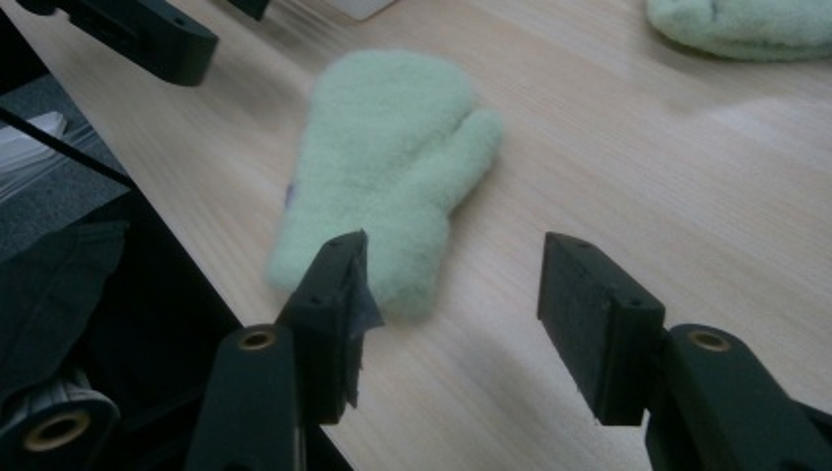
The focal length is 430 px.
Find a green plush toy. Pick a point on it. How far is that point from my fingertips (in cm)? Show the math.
Where the fingertips would meet: pixel (448, 260), depth ≈ 11.2 cm
Green plush toy: pixel (399, 142), depth ≈ 15.5 cm
Forward = object depth − fingertip depth = 15.5 − 11.2 = 4.3 cm
Right of the fingertips ≈ -1.5 cm
Down from the fingertips ≈ -4.0 cm
Straight-line distance = √(forward² + right² + down²) = √(4.3² + (-1.5)² + (-4.0)²) = 6.1 cm
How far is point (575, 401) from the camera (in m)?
0.127
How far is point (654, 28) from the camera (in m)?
0.208
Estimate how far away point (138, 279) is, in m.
0.250
